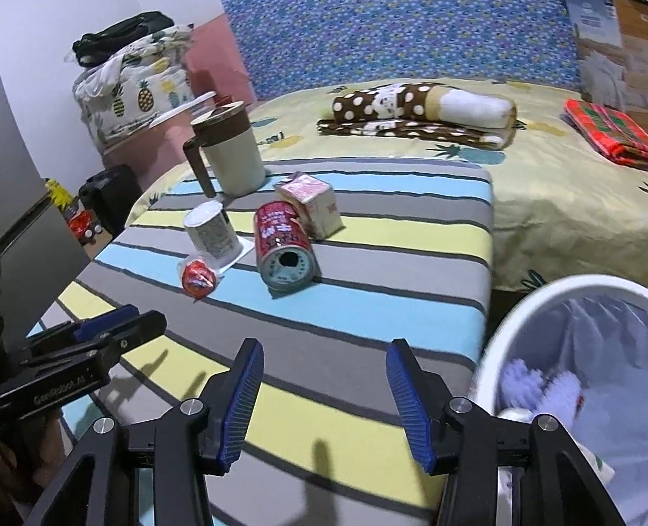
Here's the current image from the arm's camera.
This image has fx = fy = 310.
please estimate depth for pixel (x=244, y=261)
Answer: 328 millimetres
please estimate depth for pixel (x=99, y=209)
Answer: 1038 millimetres
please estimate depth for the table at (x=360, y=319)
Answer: 234 millimetres
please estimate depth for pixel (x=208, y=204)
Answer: 322 millimetres
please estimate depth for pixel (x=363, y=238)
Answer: 308 millimetres
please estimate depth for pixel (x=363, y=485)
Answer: 141 millimetres
